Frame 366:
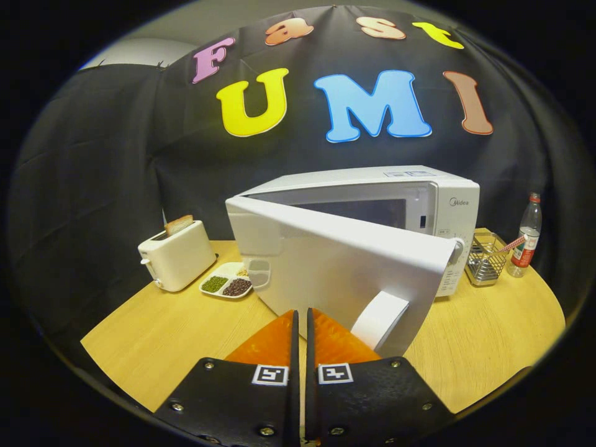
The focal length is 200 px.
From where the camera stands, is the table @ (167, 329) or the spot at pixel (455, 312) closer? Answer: Of the table @ (167, 329) and the spot at pixel (455, 312), the one in front from the camera's view is the spot at pixel (455, 312).
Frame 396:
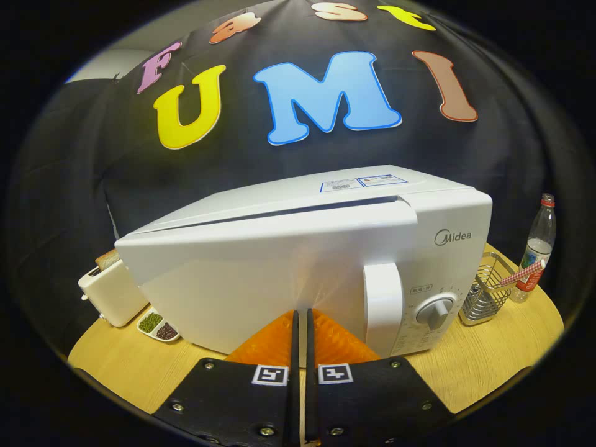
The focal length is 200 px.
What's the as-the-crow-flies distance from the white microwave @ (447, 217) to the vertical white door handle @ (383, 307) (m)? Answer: Measured point to point, the white microwave @ (447, 217) and the vertical white door handle @ (383, 307) are 0.072m apart.
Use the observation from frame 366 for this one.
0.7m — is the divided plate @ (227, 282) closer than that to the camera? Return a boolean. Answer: true
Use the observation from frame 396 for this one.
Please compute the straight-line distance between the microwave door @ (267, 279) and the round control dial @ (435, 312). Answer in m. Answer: The distance separating the microwave door @ (267, 279) and the round control dial @ (435, 312) is roughly 0.139m.
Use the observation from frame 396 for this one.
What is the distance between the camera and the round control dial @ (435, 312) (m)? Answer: The camera is separated from the round control dial @ (435, 312) by 0.123m.
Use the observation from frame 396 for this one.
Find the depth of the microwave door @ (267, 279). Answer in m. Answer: The microwave door @ (267, 279) sits 0.133m from the camera.
